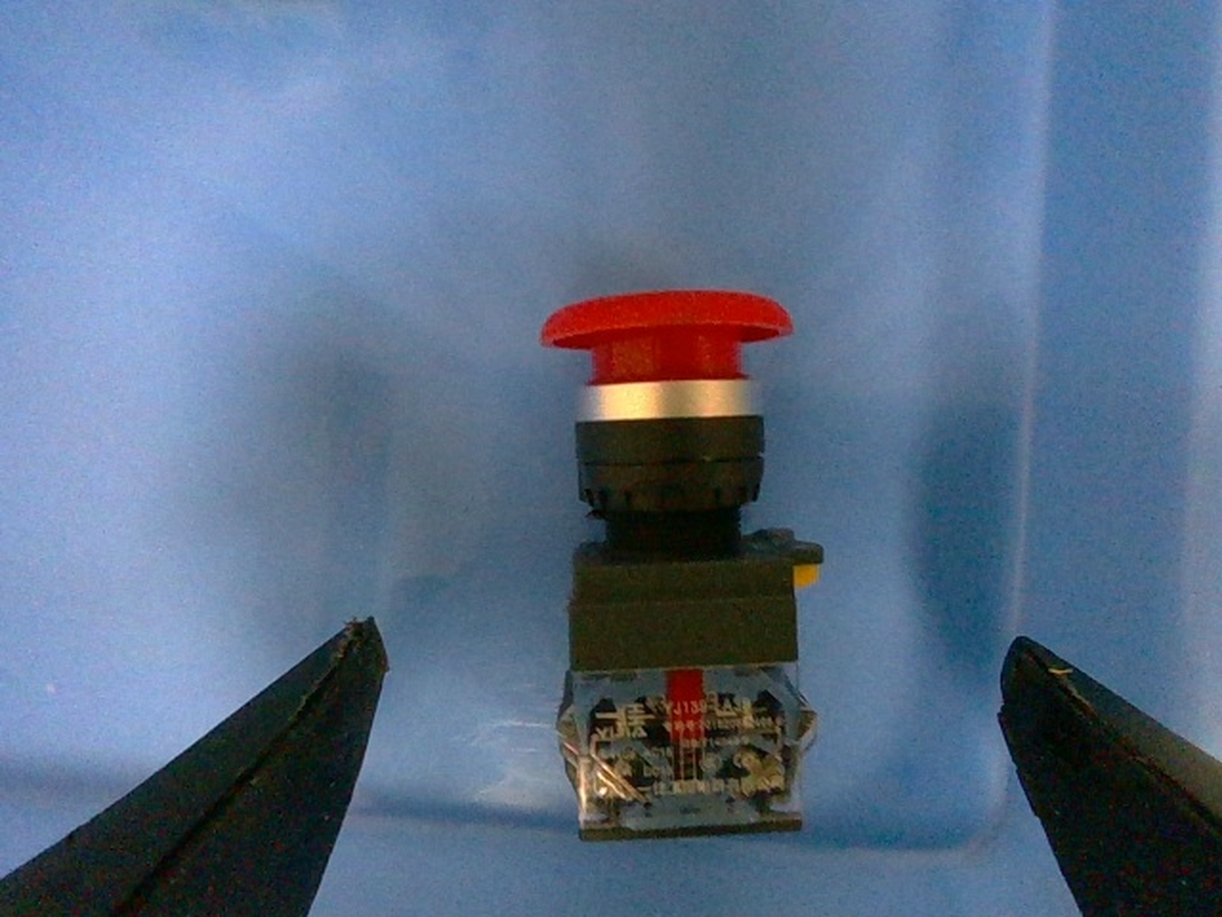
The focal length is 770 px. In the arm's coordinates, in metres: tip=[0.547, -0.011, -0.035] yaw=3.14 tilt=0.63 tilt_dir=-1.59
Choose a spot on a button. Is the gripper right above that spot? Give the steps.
Button: pixel (674, 575)
Spot straight below the gripper: (674, 627)
Error right in the image ≈ 0.000 m
Error up in the image ≈ 0.007 m
Image right, in the arm's axes = (cos(yaw), sin(yaw)) = (cos(3.14), sin(3.14)) = (-1.000, 0.002)
Image up, in the arm's axes = (-sin(yaw), cos(yaw)) = (-0.002, -1.000)
Move = error right * image right + error up * image up = 0.000 * (-1.000, 0.002) + 0.007 * (-0.002, -1.000) = (0.000, -0.007) m
New position = tip + move = (0.547, -0.011) + (0.000, -0.007) = (0.547, -0.018) m
Distance to move = sqrt(0.000^2 + (-0.007)^2) = 0.007 m
Lined up (within 0.02 m)? 0.007 < 0.02, so yes
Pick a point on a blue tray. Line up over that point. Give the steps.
Blue tray: pixel (285, 287)
Spot straight below the gripper: (674, 627)
Error right in the image ≈ -0.070 m
Error up in the image ≈ 0.057 m
Image right, in the arm's axes = (cos(yaw), sin(yaw)) = (cos(3.14), sin(3.14)) = (-1.000, 0.002)
Image up, in the arm's axes = (-sin(yaw), cos(yaw)) = (-0.002, -1.000)
Move = error right * image right + error up * image up = -0.070 * (-1.000, 0.002) + 0.057 * (-0.002, -1.000) = (0.070, -0.057) m
New position = tip + move = (0.547, -0.011) + (0.070, -0.057) = (0.617, -0.068) m
Distance to move = sqrt(0.070^2 + (-0.057)^2) = 0.090 m
Lined up before moving (within 0.02 m)? 0.090 >= 0.02, so no
